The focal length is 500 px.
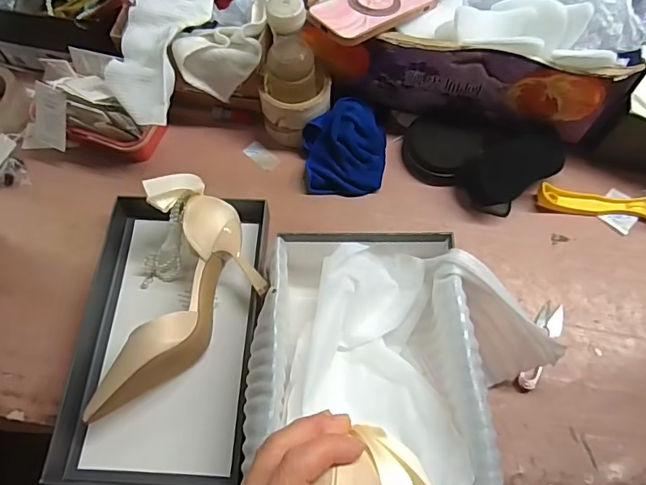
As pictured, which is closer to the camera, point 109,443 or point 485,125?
point 109,443

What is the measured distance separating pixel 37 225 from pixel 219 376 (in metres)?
0.305

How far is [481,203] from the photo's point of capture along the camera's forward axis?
0.607 m

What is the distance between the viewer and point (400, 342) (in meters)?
0.521

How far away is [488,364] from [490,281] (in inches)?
3.95

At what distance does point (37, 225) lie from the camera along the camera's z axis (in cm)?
62.1

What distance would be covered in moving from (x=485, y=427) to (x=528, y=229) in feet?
0.879

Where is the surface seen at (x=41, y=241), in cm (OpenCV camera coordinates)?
(-35.1, -0.2, 61.4)

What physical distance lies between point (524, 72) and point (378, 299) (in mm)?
296

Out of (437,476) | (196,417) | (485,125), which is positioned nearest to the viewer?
(437,476)

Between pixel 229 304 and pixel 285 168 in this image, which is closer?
pixel 229 304

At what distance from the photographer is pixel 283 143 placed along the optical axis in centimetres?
64.9

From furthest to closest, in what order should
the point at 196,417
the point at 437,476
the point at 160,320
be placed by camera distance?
the point at 196,417 → the point at 160,320 → the point at 437,476

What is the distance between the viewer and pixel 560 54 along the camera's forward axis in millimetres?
498

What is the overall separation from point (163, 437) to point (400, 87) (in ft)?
1.601

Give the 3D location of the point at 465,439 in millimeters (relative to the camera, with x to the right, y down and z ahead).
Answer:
(122, 169, 444)

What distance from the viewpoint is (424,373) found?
20.10 inches

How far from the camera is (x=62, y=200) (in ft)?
2.073

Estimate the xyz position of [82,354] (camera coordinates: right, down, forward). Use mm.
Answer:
(-251, 116, 521)

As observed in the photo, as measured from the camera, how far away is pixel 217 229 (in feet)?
1.720

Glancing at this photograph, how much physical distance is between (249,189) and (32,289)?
0.280 m

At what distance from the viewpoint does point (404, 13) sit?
553mm

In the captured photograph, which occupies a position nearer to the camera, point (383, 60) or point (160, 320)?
point (160, 320)
